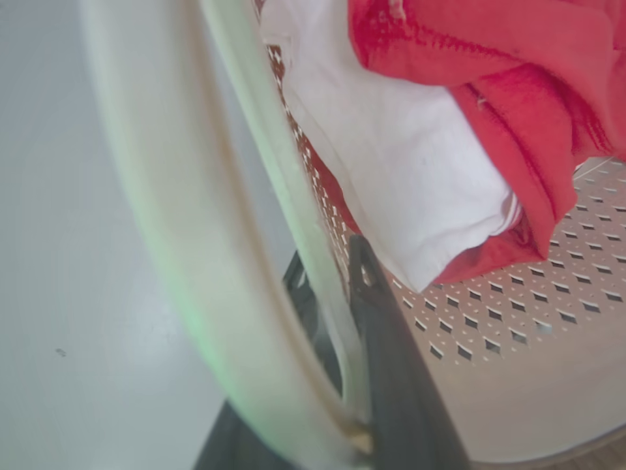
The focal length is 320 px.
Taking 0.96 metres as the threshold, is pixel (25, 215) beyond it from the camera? No
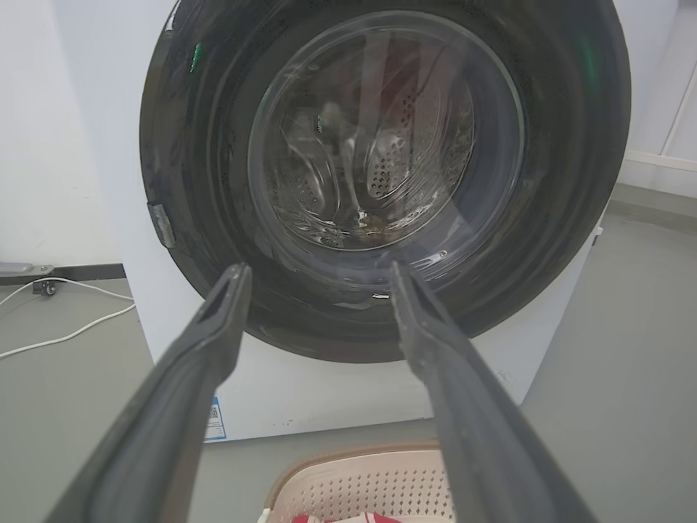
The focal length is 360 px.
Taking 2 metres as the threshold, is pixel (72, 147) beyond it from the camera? No
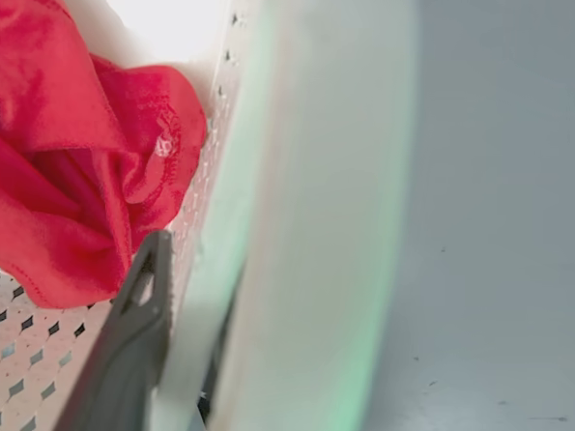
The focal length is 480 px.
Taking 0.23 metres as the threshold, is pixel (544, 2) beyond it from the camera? Yes
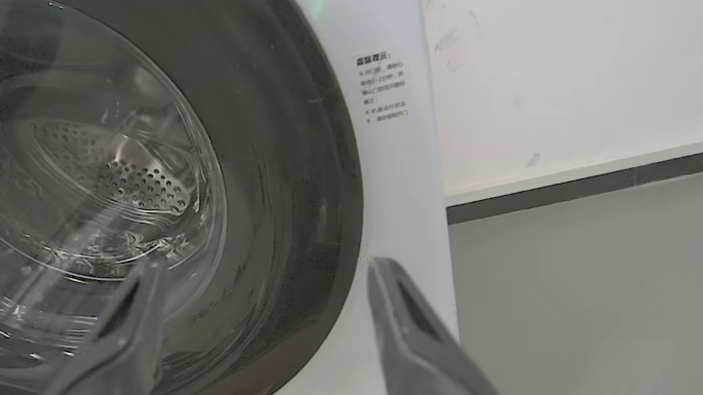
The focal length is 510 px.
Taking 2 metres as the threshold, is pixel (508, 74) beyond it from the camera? No
